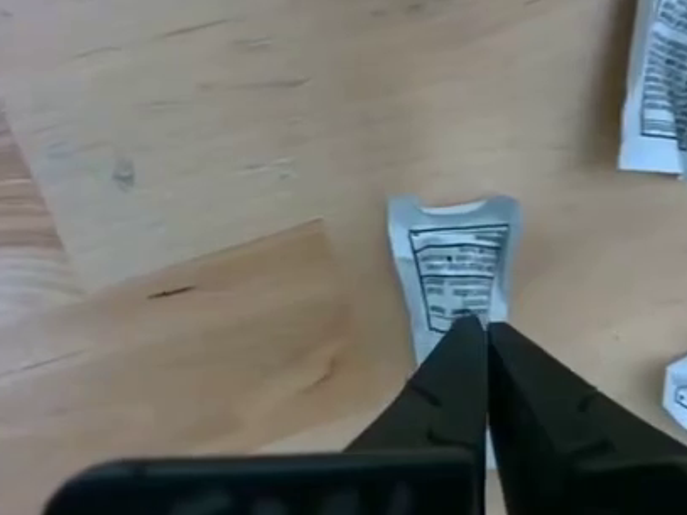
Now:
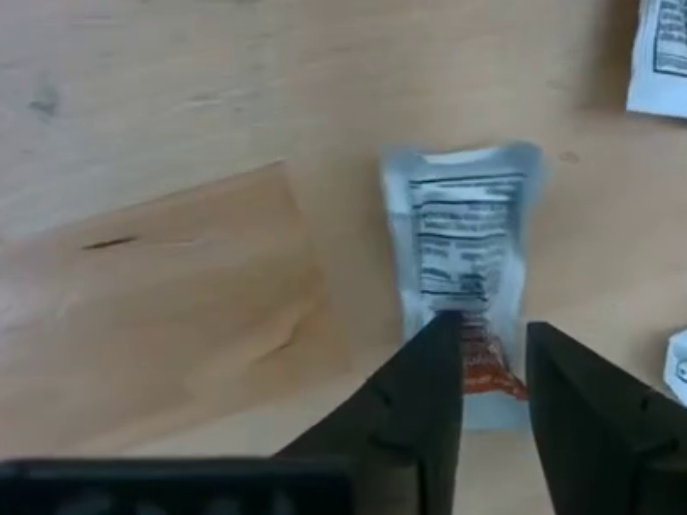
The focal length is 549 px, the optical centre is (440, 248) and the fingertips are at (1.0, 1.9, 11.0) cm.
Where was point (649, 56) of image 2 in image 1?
[636, 122]
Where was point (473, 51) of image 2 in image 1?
[477, 121]
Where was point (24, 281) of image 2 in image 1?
[100, 326]
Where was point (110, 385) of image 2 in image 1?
[168, 418]
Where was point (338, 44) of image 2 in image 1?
[365, 118]
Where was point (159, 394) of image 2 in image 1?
[211, 424]
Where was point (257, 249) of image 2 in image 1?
[296, 295]
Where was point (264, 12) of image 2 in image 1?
[301, 94]
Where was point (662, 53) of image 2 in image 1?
[648, 119]
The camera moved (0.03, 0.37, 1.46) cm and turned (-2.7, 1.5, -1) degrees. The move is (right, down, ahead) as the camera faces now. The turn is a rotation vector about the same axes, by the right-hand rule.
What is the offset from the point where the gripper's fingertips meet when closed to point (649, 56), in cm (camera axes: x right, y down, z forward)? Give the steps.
Match in image 1: (636, 122)
Lens distortion: small
With the camera's turn undone = (636, 122) rotated by (2.7, -1.5, 1) degrees = (625, 99)
Shift in y = 99 - 56 = 43 px
Pixels from centre = 99 - 248 = -149 px
Depth = (focal length * move down - pixels from centre * move ahead) / shift = (549 * 0.37 - (-149) * 1.46) / 43 = (203.13 - (-217.54)) / 43 = 420.67 / 43 = 9.8 cm
Right of the camera = (x - centre x) * depth / focal length = (649 - 440) * 9.8 / 549 = 3.7 cm
Down from the camera = (y - centre y) * depth / focal length = (56 - 248) * 9.8 / 549 = -3.4 cm
Offset = (right, down, depth) - fingertips = (3.7, -3.4, 9.8) - (1.0, 1.9, 11.0) = (2.7, -5.3, -1.2) cm
Would closing now pinch that exact spot? no
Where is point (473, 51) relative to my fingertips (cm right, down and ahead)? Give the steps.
Match in image 1: (477, 121)
Lens distortion: small
With the camera's turn undone = (477, 121) rotated by (2.7, -1.5, 1) degrees = (465, 94)
Shift in y = 94 - 51 = 43 px
Pixels from centre = 94 - 248 = -154 px
Depth = (focal length * move down - pixels from centre * move ahead) / shift = (549 * 0.37 - (-154) * 1.46) / 43 = (203.13 - (-224.84)) / 43 = 427.97 / 43 = 10.0 cm
Right of the camera = (x - centre x) * depth / focal length = (473 - 440) * 10.0 / 549 = 0.6 cm
Down from the camera = (y - centre y) * depth / focal length = (51 - 248) * 10.0 / 549 = -3.6 cm
Offset = (right, down, depth) - fingertips = (0.6, -3.6, 10.0) - (1.0, 1.9, 11.0) = (-0.4, -5.5, -1.0) cm
Would closing now pinch that exact spot? no
